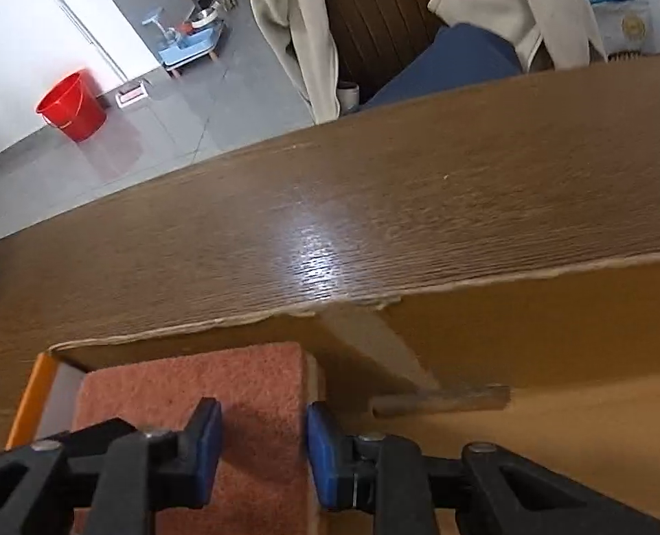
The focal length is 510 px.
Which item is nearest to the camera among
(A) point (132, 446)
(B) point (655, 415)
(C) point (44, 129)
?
(A) point (132, 446)

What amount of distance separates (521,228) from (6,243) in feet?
1.539

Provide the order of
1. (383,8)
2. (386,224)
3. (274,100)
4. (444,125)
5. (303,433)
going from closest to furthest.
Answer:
(303,433)
(386,224)
(444,125)
(383,8)
(274,100)

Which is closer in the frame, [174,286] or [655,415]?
[655,415]

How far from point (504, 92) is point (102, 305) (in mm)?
291

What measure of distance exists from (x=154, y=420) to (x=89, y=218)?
0.969 feet

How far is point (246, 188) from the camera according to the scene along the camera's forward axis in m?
0.327

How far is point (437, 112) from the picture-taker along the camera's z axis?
30.1cm

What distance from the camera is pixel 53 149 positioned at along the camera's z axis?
8.193 feet

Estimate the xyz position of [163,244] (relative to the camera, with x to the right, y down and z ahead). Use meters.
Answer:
(-0.110, -0.016, 0.327)

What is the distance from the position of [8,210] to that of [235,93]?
137.9 centimetres

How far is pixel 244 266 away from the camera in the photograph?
0.932ft

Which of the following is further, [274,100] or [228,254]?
[274,100]

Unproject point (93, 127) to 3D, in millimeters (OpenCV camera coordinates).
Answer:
(-1207, -748, 2382)

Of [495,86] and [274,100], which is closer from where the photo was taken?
[495,86]

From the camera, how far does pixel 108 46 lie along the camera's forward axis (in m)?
2.233

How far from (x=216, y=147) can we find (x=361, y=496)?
181.7 centimetres

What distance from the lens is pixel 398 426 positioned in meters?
0.193

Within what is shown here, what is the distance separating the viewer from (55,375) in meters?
0.202

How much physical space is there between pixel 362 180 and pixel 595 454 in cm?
19.1

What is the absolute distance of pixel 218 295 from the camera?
278 mm

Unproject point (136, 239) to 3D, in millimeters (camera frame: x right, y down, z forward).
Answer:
(-136, -21, 343)

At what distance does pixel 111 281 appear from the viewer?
326 millimetres
